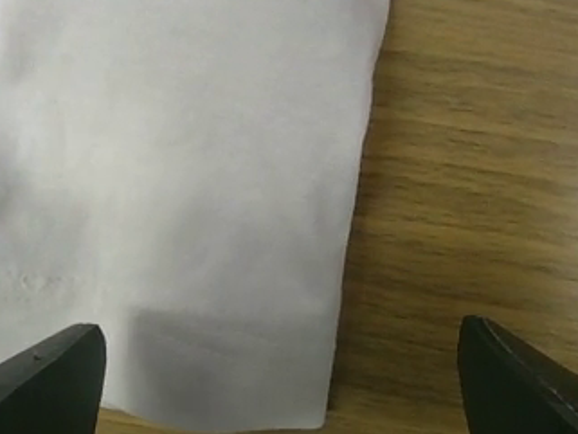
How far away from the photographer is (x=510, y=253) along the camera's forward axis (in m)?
0.154

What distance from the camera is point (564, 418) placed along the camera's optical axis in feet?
0.295

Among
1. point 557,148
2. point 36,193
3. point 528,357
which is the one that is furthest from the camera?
point 36,193

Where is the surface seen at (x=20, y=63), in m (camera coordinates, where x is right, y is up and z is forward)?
(-0.060, 0.034, 0.161)

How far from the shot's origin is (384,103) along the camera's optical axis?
150mm

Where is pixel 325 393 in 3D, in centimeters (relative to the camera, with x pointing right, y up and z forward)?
(0.9, -4.2, 16.7)

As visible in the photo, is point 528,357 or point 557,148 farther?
point 557,148

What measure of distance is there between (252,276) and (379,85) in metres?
0.052

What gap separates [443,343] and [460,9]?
7.3 cm

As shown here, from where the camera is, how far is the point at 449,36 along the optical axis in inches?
5.64

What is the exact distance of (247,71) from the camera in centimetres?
15.1

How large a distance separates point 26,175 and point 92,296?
0.105ft

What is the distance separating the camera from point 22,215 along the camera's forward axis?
169 mm

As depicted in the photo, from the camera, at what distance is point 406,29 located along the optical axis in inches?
5.70

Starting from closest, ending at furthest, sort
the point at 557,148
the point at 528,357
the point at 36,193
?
1. the point at 528,357
2. the point at 557,148
3. the point at 36,193

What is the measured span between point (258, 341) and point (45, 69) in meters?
0.078

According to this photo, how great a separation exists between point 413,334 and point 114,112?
3.31 inches

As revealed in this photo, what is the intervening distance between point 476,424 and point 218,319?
0.065 metres

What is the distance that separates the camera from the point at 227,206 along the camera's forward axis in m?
0.161

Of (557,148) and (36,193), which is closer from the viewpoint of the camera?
(557,148)

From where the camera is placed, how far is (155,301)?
0.170m

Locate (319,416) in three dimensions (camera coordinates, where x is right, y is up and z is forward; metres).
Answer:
(0.007, -0.048, 0.167)

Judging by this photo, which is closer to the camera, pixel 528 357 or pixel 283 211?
pixel 528 357
